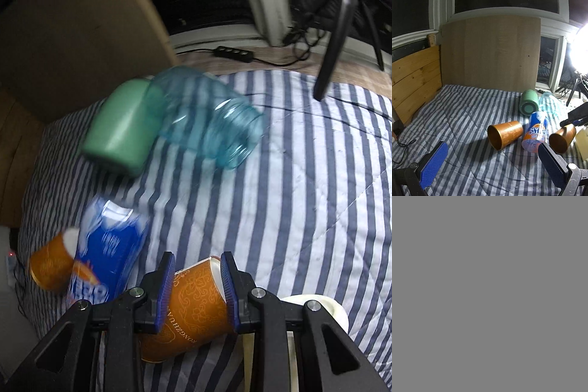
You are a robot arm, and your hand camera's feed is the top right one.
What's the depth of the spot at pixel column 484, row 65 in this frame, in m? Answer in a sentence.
The spot at pixel column 484, row 65 sits 0.564 m from the camera.
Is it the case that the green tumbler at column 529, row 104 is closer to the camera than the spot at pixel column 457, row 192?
No
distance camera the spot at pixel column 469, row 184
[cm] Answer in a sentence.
The spot at pixel column 469, row 184 has a depth from the camera of 20.4 cm.
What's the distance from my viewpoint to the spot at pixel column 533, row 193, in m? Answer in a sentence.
The spot at pixel column 533, row 193 lies at roughly 0.173 m from the camera.
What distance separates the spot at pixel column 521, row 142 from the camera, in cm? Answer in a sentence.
The spot at pixel column 521, row 142 is at a depth of 31.5 cm.
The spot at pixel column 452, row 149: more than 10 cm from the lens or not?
Yes
